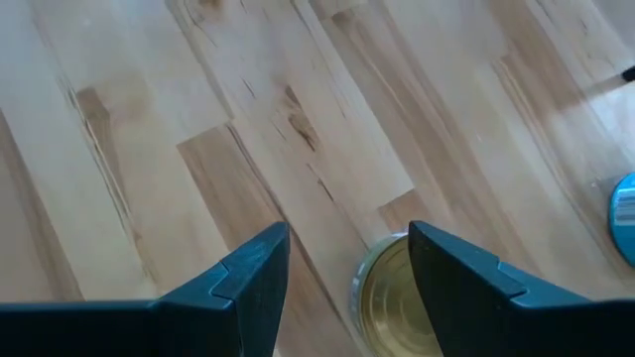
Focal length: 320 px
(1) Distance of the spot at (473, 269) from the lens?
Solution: Estimated at 7.1 centimetres.
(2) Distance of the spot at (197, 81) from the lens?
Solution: Estimated at 22.4 centimetres.
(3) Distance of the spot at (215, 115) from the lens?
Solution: Estimated at 22.1 centimetres.
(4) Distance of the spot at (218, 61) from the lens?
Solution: Estimated at 22.8 centimetres.
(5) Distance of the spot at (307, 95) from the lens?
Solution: Estimated at 23.0 centimetres.
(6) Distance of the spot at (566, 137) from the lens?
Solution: Estimated at 24.7 centimetres.
